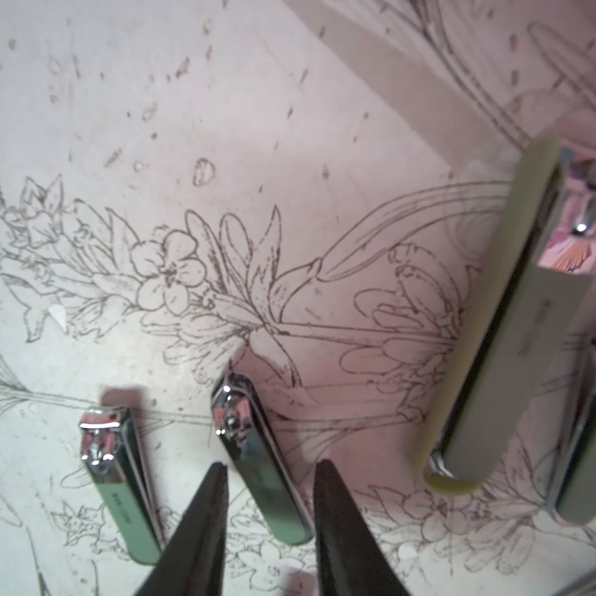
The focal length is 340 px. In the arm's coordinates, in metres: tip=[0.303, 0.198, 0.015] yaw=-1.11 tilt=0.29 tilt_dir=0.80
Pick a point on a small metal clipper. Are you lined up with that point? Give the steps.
Small metal clipper: pixel (251, 449)
Going straight down, the gripper lands at: (272, 482)
Error right in the image ≈ -0.005 m
Error up in the image ≈ 0.012 m
Image right, in the arm's axes = (cos(yaw), sin(yaw)) = (cos(-1.11), sin(-1.11)) = (0.445, -0.896)
Image up, in the arm's axes = (-sin(yaw), cos(yaw)) = (0.896, 0.445)
Move = error right · image right + error up · image up = -0.005 · (0.445, -0.896) + 0.012 · (0.896, 0.445) = (0.009, 0.010) m
Goal = tip + move = (0.303, 0.198) + (0.009, 0.010) = (0.312, 0.208) m
Distance to move = √(0.009² + 0.010²) = 0.013 m
Lined up (within 0.02 m)? 0.013 < 0.02, so yes
